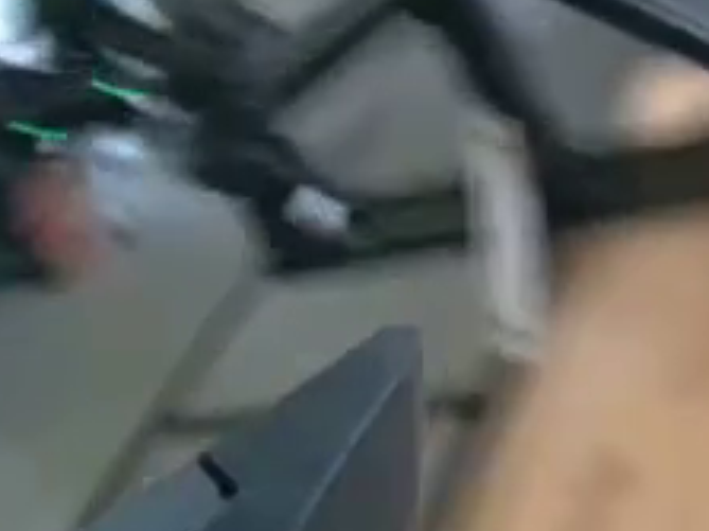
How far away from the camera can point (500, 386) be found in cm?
58.7

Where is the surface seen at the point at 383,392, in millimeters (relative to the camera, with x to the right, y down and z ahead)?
(3, 11, 88)

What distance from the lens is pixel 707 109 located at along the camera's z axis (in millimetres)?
615

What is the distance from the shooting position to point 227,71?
0.629 m

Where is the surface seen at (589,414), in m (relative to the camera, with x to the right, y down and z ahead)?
(0.123, 0.078, 0.529)

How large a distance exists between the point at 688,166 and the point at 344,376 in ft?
1.847

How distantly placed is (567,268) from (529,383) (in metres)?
0.090

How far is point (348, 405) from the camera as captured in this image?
0.086 meters

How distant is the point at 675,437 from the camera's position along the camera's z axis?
0.485 meters

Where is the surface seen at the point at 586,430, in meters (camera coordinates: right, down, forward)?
(0.119, 0.085, 0.523)

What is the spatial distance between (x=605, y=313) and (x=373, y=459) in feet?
1.699

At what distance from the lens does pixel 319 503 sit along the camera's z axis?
6.9cm

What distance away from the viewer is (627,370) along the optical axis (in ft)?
1.757

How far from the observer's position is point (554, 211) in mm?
659

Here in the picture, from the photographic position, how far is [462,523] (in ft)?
1.731
